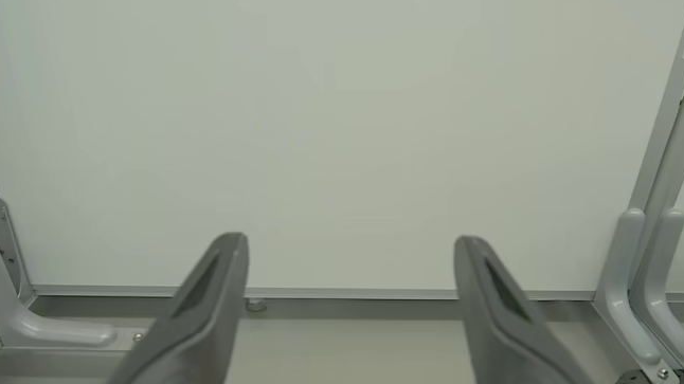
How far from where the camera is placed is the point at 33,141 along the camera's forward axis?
2.345 feet

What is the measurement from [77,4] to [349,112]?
1.206 ft

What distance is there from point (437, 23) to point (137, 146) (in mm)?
438

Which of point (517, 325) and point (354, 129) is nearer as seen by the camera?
point (517, 325)

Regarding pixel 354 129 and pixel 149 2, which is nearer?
pixel 149 2

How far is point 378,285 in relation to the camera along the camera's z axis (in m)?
0.844

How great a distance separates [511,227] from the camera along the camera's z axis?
2.657 ft

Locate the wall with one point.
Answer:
(335, 71)

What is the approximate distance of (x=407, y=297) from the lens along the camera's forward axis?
2.811ft

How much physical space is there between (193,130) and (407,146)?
300 mm

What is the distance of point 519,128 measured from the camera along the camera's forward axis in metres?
0.743

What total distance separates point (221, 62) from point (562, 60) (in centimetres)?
45.2

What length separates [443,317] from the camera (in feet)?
2.981

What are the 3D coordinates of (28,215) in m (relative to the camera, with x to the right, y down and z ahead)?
(-0.468, 0.034, 0.762)

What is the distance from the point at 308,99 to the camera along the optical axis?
71.1 centimetres

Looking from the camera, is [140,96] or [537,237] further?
[537,237]

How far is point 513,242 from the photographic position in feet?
2.685

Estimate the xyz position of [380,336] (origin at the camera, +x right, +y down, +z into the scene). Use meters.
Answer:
(0.067, 0.243, 0.858)
